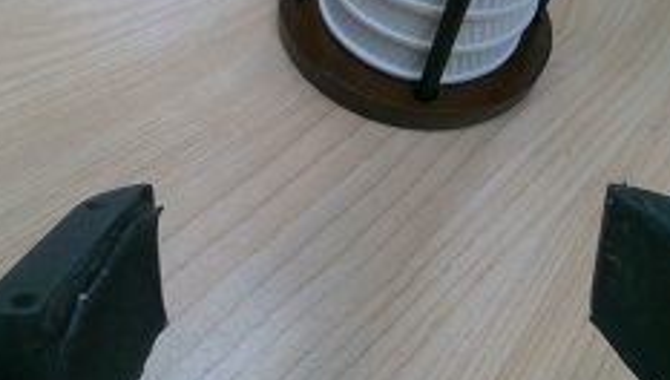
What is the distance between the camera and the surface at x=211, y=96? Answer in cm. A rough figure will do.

22

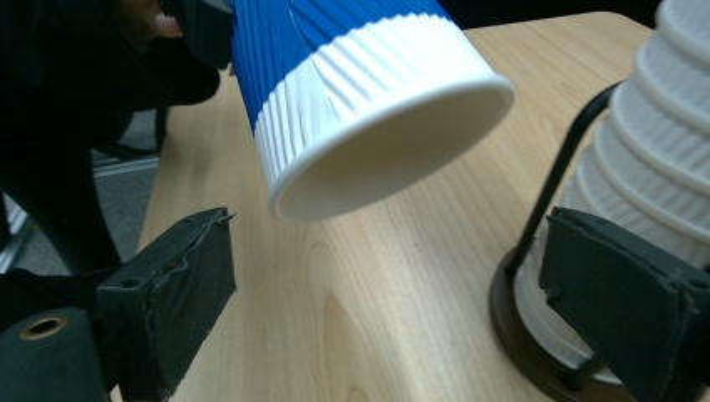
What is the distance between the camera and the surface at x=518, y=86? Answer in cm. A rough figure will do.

38

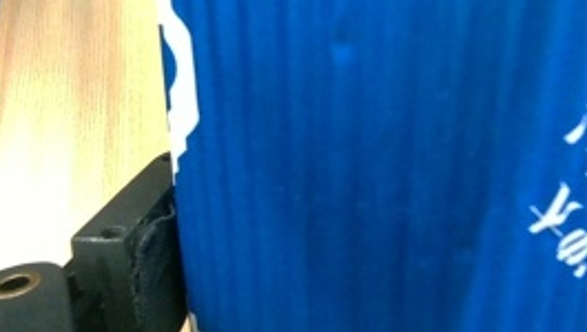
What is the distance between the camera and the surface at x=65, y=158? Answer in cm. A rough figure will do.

21

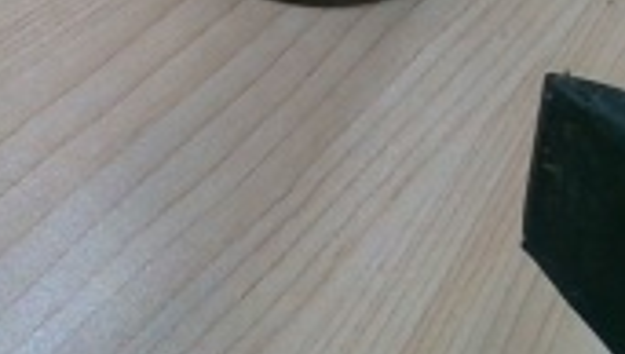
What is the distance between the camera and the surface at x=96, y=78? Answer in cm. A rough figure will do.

19

